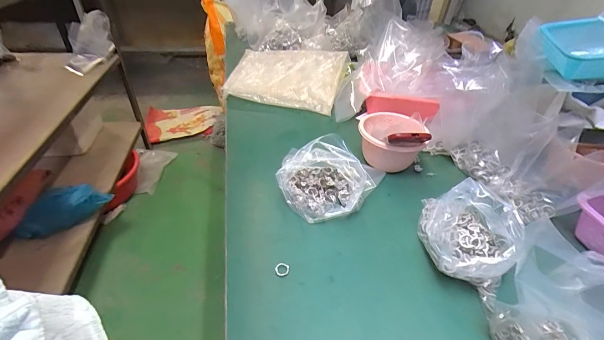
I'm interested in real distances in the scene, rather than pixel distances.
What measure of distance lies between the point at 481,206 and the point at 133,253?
140.1 centimetres

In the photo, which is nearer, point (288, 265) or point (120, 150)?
point (288, 265)

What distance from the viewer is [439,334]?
1.377ft

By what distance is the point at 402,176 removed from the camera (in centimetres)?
68.6

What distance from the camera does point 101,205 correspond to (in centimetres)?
110.5

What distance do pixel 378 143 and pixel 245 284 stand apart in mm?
366

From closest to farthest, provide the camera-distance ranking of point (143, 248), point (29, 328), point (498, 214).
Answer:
point (29, 328) < point (498, 214) < point (143, 248)

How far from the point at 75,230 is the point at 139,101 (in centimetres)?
123.3

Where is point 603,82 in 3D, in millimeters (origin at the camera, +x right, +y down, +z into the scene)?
(688, -200, 708)

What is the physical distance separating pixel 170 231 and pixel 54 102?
71.0 centimetres

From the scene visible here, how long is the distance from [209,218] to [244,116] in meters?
0.867

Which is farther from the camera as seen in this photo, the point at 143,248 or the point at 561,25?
the point at 143,248

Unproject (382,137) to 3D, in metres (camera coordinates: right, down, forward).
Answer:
(0.159, -0.064, 0.612)

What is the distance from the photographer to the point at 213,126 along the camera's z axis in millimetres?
1908

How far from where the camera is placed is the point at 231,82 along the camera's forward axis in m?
0.906

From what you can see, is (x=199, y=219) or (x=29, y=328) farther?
(x=199, y=219)

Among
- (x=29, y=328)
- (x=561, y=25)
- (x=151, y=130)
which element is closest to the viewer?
(x=29, y=328)

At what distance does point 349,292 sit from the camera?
0.458m

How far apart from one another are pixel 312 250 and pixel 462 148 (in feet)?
1.479

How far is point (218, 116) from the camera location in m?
1.979

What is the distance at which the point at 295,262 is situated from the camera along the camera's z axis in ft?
1.609

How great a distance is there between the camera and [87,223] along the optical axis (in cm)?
112.4

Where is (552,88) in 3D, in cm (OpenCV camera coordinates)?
(56.8, -18.5, 70.2)
